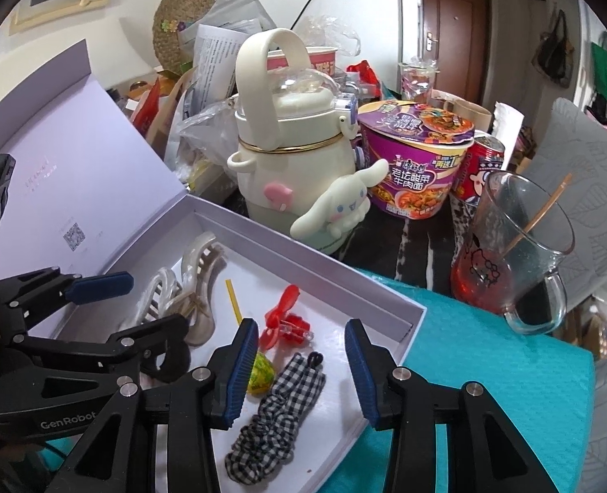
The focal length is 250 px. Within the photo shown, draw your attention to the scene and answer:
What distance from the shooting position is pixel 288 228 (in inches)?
7.23

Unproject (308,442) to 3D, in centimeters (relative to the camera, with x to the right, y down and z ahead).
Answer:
(0.4, 12.6, 12.7)

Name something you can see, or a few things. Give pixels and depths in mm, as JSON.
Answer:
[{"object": "cream kettle-shaped bottle", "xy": [290, 151], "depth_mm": 154}, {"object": "black-and-white checked scrunchie", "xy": [277, 413], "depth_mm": 124}, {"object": "open white box", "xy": [389, 303], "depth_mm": 140}, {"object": "teal cloth", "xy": [491, 372], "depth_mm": 134}, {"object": "red hair clip", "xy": [286, 323], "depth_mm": 162}, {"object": "purple noodle bowl", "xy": [417, 159], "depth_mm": 208}]

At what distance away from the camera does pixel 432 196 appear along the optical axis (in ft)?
0.798

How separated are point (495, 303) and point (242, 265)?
22.4 cm

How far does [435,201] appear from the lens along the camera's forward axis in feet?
0.824

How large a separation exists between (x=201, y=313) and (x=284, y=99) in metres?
0.161

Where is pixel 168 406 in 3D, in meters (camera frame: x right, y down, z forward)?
(-0.043, 0.051, 0.061)

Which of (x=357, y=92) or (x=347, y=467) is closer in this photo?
(x=347, y=467)

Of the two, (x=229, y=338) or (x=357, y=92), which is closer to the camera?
(x=229, y=338)

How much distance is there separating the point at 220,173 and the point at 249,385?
22.8 cm

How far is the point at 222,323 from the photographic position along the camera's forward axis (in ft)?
0.623

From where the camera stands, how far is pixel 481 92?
221.1cm

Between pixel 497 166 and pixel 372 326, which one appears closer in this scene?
pixel 372 326

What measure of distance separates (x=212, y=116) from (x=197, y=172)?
8.8 cm

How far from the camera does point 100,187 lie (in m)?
0.172

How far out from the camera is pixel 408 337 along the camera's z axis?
0.435 ft

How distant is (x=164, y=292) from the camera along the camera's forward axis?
0.563 feet
